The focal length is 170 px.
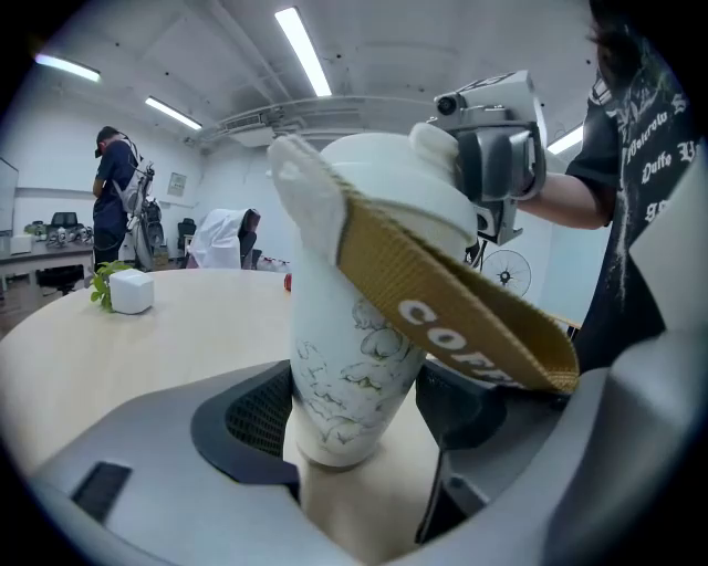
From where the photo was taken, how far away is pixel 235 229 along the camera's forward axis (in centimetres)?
75.3

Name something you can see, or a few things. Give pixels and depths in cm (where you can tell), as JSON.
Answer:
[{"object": "strap", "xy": [465, 322]}, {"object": "cup", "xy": [344, 377], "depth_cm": 5.7}]

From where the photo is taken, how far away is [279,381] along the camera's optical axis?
0.219ft

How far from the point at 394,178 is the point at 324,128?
343.9 centimetres

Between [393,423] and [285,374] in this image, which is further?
[393,423]

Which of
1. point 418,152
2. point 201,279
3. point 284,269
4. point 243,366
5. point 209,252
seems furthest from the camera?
point 284,269

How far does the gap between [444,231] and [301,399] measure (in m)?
0.093

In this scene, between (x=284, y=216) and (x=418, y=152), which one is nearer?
(x=418, y=152)

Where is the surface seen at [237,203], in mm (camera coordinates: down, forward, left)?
(-1766, 3154, 2650)

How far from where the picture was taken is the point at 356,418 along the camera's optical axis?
6.3cm

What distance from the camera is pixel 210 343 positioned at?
0.191 metres

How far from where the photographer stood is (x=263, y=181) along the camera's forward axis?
3.018 meters

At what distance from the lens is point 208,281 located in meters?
0.433

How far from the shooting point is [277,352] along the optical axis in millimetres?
220

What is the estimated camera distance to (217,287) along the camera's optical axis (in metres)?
0.398

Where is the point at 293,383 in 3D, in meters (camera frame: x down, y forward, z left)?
(0.052, 0.075, 0.031)

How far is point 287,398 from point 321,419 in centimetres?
2.1

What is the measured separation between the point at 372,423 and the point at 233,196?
4629 millimetres
